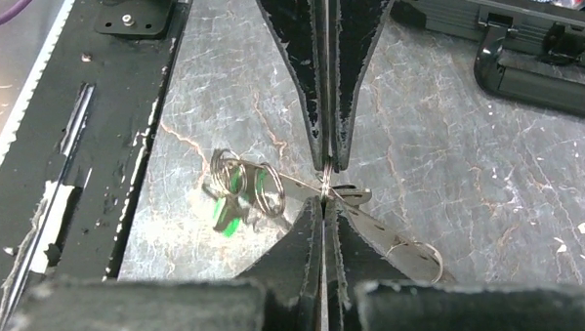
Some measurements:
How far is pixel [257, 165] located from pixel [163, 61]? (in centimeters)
It comes to 14.9 cm.
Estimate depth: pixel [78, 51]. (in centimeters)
It's roughly 41.9 cm from the lens.
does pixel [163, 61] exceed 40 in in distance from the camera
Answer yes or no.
no
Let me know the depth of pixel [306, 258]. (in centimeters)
9.1 cm.
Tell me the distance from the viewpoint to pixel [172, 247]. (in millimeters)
Pixel [172, 247] sits about 329 mm away.
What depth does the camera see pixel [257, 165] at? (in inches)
Around 13.7 in.
